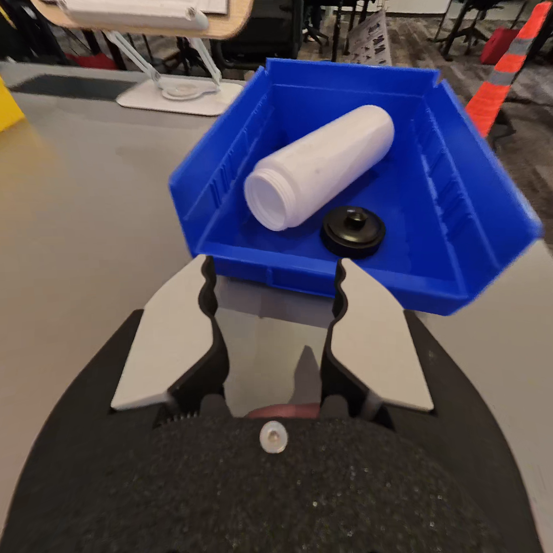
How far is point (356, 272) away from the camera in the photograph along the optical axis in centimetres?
11.0

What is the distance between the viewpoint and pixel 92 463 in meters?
0.048

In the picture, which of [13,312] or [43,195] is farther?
[43,195]

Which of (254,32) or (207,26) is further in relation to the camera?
(254,32)

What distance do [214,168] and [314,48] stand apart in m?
4.200

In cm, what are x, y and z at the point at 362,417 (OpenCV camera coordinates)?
(2.5, 4.1, 6.7)

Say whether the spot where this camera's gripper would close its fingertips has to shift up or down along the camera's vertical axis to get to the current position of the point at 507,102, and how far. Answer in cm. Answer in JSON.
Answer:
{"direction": "up", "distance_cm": 161.1}

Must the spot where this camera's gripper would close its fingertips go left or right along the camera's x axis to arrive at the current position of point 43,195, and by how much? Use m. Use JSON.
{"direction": "left", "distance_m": 0.299}

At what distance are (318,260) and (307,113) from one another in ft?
0.894

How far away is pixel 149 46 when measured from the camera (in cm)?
298.5

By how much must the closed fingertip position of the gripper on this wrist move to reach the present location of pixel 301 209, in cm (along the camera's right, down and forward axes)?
(2.5, -5.4, 7.8)

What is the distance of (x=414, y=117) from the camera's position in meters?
0.305

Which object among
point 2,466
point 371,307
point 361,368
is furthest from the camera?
point 2,466

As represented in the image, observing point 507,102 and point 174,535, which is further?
point 507,102

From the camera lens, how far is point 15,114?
407 millimetres

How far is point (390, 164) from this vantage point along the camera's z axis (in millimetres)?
342

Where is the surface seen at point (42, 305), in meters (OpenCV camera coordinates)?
(-0.211, 0.026, 0.209)

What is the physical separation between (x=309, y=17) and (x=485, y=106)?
3317mm

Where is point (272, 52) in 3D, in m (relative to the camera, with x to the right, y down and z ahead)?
(-0.022, -1.386, 1.434)

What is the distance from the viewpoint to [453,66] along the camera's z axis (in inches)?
109.93

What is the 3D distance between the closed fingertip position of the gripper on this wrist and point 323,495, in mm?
113

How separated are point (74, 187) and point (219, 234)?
0.248 metres

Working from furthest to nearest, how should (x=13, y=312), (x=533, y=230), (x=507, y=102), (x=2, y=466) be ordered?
1. (x=507, y=102)
2. (x=13, y=312)
3. (x=2, y=466)
4. (x=533, y=230)

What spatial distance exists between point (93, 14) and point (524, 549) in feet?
1.950

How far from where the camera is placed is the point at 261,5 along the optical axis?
1.245m

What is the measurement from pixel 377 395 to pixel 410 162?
316mm

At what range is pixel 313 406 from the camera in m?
0.165
